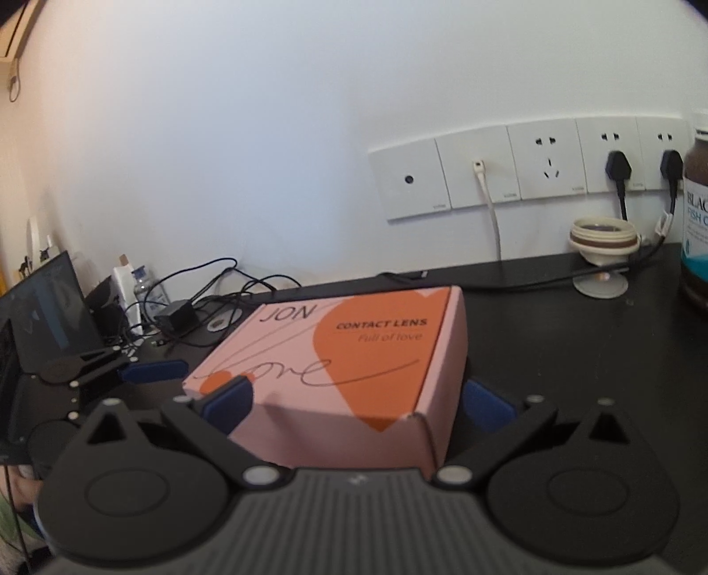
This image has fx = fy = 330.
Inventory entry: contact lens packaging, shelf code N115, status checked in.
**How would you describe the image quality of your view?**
Fairly clear, slightly soft and grainy

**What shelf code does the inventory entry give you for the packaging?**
The shelf code is N115.

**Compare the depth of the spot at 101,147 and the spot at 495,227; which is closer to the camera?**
spot at 495,227

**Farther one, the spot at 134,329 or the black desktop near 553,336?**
spot at 134,329

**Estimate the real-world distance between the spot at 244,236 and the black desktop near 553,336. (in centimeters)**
46.5

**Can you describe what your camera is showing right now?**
My gripper's jaws are open in front of a pink and orange box on a black tabletop, with a row of wall sockets and some cables behind it.

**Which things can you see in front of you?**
Box, wall sockets, plugs, cables, bottle, screen, black table

